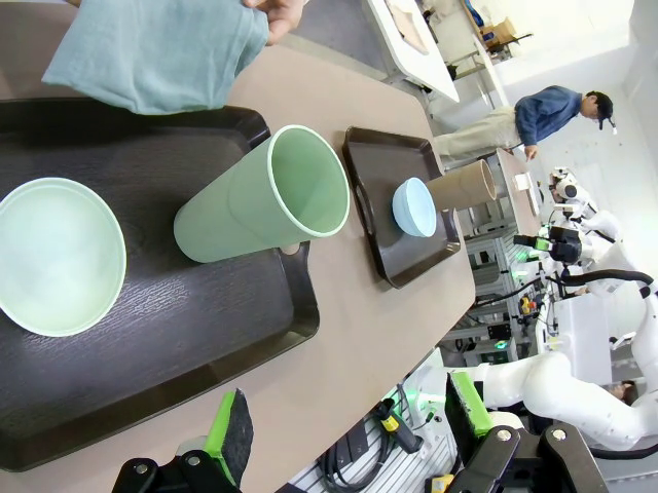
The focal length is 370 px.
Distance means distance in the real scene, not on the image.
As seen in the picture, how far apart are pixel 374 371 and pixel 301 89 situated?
0.47 m

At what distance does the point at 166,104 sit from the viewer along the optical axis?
0.27m

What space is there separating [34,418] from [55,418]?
19 millimetres

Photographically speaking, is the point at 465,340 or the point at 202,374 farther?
the point at 465,340

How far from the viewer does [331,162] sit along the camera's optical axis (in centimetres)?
30.3

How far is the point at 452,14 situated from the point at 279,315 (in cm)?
439.2

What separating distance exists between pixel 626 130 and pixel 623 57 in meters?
1.10

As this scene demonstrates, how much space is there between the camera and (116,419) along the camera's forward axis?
0.25 meters

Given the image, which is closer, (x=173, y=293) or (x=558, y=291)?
(x=173, y=293)

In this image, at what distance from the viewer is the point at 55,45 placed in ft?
0.86

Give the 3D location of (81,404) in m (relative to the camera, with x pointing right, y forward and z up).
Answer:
(-0.203, 0.241, -0.125)

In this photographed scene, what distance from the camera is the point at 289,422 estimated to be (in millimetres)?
412

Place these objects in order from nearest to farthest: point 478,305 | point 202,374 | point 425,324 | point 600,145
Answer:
point 202,374 → point 425,324 → point 478,305 → point 600,145

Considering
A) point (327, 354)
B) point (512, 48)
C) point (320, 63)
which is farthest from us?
point (512, 48)

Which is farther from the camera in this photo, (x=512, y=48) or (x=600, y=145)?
(x=600, y=145)

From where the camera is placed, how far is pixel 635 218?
3.26 metres

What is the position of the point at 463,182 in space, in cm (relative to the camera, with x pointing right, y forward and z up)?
(27.2, 71.2, 14.2)

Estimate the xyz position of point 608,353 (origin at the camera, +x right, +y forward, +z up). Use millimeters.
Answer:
(1819, 1880, -660)

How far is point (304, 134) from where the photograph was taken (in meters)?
0.28

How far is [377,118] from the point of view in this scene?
0.75 meters

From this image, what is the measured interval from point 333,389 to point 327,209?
0.928ft

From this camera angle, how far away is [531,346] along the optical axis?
2.19 meters

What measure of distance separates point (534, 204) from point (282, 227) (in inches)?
102.01
